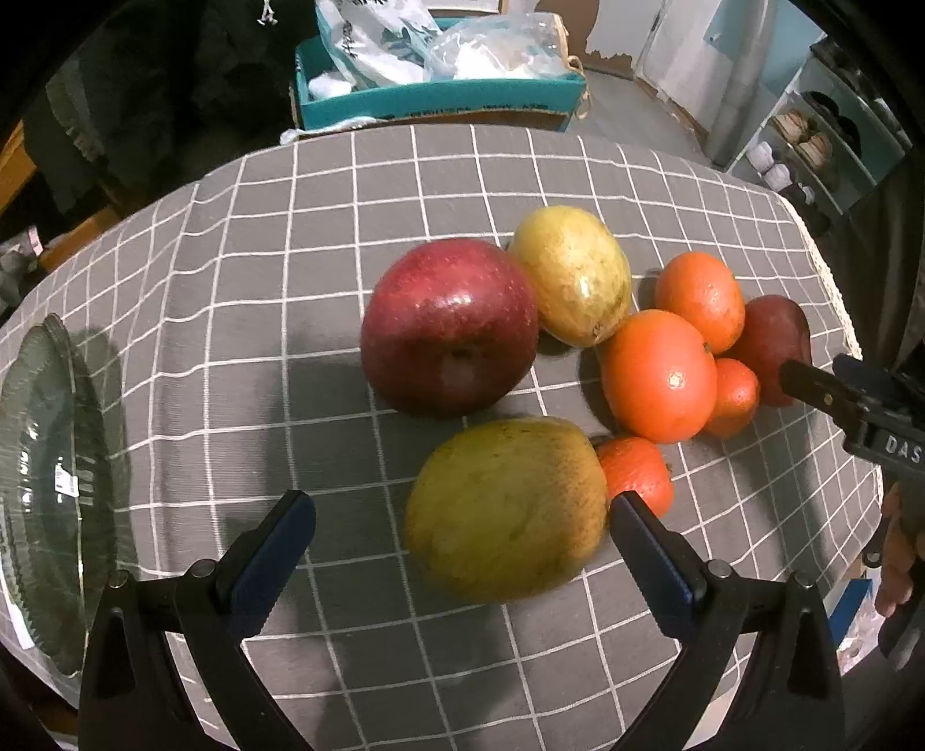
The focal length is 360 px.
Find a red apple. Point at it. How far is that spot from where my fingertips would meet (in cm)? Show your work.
Where the fingertips would meet: at (459, 482), depth: about 13.1 cm
Red apple: at (451, 324), depth: about 11.2 cm
Forward = object depth - fingertip depth = 11.2 - 13.1 = -1.9 cm
Right of the fingertips: about -0.3 cm
Down from the fingertips: about -5.6 cm
Total distance = sqrt(forward^2 + right^2 + down^2) = sqrt((-1.9)^2 + (-0.3)^2 + (-5.6)^2) = 5.9 cm
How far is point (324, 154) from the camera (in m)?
0.187
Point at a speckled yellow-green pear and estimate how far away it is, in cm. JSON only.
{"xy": [506, 515], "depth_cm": 9.5}
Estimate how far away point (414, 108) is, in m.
0.295
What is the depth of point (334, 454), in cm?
14.9
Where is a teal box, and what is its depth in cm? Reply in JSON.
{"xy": [550, 95], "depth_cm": 31.5}
